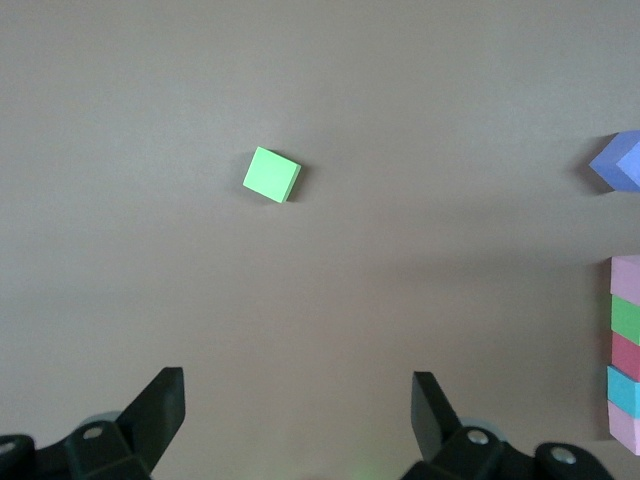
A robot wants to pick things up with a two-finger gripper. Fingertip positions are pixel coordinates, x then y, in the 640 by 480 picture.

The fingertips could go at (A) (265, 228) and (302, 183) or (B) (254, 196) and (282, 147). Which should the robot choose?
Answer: B

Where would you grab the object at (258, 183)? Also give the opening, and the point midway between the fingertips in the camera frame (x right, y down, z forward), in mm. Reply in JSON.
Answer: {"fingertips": [[250, 191], [298, 156]], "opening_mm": 88, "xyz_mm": [-72, -103, 570]}

